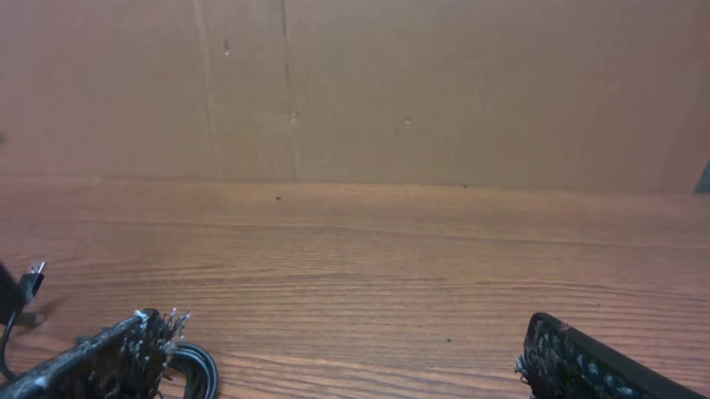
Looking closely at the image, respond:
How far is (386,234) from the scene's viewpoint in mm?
483

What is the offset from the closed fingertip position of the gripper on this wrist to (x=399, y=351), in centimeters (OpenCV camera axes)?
(4.2, 9.8, 21.5)

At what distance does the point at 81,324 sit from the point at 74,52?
1.619ft

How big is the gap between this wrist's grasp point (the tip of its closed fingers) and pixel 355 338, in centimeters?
24.8

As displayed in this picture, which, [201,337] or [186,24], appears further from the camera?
[186,24]

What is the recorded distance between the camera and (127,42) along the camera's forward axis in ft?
1.923

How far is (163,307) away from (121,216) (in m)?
0.254

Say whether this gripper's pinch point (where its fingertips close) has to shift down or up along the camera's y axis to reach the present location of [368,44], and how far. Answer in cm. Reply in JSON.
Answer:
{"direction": "up", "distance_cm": 26.7}

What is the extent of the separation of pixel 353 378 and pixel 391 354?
40mm

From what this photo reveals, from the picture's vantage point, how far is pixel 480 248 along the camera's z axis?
0.448 meters

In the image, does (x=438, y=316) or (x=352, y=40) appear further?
(x=352, y=40)

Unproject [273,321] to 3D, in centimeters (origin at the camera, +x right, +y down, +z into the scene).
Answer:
(-7.5, 11.9, 34.5)

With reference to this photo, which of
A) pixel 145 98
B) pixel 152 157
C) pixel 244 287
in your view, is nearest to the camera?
pixel 244 287

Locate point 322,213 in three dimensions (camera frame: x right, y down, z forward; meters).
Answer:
(-0.044, 0.023, 0.539)

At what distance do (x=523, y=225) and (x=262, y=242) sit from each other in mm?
355

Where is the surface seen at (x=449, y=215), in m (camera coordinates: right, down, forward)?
(0.143, 0.026, 0.526)

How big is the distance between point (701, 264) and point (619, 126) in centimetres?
23.5

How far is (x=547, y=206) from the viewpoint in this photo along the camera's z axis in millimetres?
545

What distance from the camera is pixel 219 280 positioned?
1.321 feet

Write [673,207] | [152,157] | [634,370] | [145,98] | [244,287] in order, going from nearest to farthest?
[634,370] < [244,287] < [673,207] < [145,98] < [152,157]

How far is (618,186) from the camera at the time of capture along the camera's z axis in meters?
0.590

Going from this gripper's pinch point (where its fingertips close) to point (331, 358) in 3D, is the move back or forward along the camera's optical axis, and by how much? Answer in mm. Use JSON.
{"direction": "forward", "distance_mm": 211}

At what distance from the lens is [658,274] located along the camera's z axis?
39.4 centimetres

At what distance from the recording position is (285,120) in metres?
0.609

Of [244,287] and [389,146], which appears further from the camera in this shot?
[389,146]

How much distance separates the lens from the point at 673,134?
1.795 ft

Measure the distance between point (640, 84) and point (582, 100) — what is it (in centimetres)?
7.8
